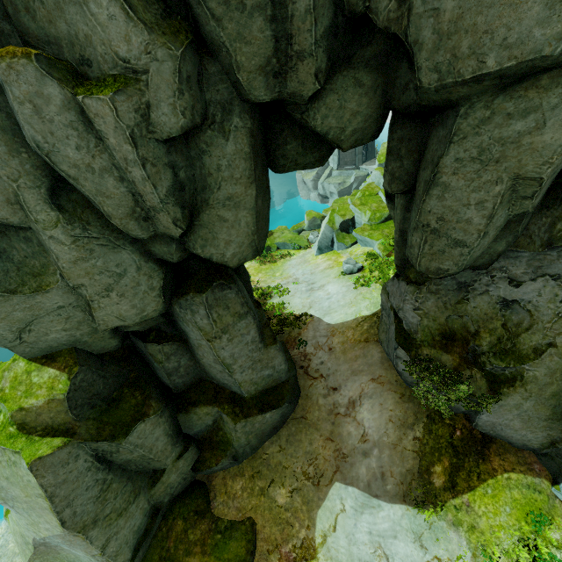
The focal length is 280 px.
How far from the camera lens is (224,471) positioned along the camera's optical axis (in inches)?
418

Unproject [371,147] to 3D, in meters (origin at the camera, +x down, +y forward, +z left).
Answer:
(-21.00, 44.06, -14.25)

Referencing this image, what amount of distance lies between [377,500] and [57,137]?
41.9ft

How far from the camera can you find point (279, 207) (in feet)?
175

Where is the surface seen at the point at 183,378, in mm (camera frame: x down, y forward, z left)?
(3620, 10391, 3588)

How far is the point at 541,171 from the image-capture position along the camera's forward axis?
452 centimetres

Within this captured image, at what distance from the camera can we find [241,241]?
7359 mm

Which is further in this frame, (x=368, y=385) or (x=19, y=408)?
(x=368, y=385)

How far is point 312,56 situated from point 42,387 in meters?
9.81

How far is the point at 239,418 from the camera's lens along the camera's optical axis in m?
10.3

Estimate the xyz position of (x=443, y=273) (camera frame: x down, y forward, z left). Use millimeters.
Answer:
(-182, 6848, -3948)

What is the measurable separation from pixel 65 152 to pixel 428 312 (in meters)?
9.20

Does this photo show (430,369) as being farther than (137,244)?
Yes

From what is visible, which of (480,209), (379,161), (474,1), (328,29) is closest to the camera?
(474,1)

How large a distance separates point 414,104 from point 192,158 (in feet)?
14.4

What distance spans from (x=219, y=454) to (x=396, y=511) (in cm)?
621

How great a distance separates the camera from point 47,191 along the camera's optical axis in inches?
207

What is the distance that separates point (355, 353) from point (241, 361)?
199 inches

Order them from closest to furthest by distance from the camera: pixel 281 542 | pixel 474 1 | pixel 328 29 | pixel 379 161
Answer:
pixel 474 1 < pixel 328 29 < pixel 281 542 < pixel 379 161

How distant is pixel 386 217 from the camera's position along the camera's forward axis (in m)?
19.5

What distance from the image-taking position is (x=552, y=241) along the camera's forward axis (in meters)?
6.14

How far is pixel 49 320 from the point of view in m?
7.02

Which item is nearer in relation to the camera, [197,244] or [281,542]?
[197,244]
